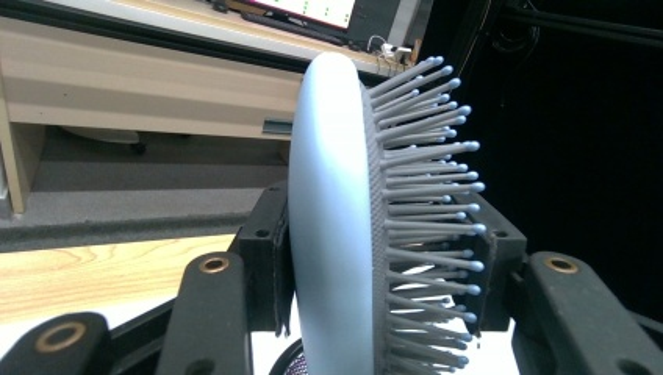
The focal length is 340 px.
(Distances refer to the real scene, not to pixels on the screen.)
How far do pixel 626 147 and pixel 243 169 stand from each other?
155.2 cm

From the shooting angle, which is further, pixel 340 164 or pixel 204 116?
pixel 204 116

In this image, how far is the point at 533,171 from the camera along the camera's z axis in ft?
3.95

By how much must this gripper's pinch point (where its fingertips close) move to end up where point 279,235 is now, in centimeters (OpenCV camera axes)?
(-2.2, 0.4, -3.2)

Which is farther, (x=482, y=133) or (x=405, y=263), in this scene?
(x=482, y=133)

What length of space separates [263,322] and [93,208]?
1.43 meters

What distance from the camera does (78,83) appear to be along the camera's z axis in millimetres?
1022

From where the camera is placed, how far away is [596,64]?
1.01 metres

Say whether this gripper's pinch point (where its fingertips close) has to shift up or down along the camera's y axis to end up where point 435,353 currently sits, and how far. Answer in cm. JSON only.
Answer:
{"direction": "down", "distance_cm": 3.1}

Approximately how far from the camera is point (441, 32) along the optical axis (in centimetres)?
119.1

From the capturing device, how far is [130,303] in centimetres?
25.7

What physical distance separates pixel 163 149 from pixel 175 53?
776 mm

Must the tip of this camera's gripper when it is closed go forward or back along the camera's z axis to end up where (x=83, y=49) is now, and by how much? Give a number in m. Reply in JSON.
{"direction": "forward", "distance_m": 0.865}

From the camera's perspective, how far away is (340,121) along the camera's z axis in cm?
7.4

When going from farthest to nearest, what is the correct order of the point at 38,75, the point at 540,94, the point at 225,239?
the point at 540,94 → the point at 38,75 → the point at 225,239

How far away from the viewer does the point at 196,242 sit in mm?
359

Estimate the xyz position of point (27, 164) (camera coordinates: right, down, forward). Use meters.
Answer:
(-1.058, -0.079, 1.169)

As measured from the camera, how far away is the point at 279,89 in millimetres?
1325

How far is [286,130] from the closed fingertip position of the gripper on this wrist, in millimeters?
1375

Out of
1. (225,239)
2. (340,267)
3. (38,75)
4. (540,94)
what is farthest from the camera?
(540,94)

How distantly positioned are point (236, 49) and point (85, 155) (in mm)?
1071

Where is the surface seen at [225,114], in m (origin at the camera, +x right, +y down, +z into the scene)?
(-0.405, -0.278, 1.293)

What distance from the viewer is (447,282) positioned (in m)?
0.08

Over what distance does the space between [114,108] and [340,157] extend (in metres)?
1.29

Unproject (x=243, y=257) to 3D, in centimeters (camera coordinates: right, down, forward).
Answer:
(-2.0, 1.6, 7.7)

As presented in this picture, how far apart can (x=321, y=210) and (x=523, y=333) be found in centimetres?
5.1
